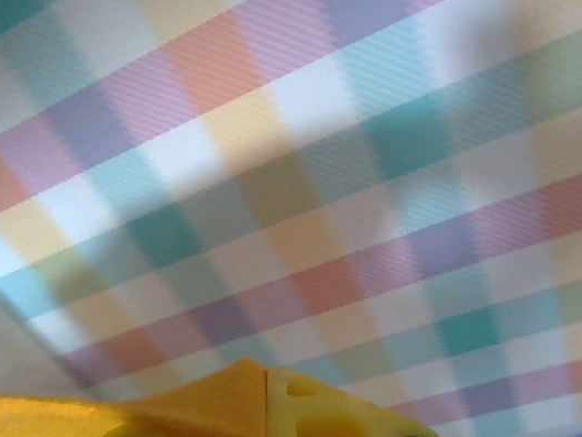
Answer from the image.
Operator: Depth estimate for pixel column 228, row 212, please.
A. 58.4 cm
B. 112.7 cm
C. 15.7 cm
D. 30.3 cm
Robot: A
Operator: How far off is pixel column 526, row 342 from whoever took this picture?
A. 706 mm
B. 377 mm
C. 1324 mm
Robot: A
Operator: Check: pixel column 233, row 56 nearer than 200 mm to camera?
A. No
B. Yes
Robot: A
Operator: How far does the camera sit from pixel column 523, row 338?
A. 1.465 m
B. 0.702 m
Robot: B
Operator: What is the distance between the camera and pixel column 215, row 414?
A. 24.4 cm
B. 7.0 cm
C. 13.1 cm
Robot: B
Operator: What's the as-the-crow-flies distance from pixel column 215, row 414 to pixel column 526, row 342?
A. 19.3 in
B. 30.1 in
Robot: B
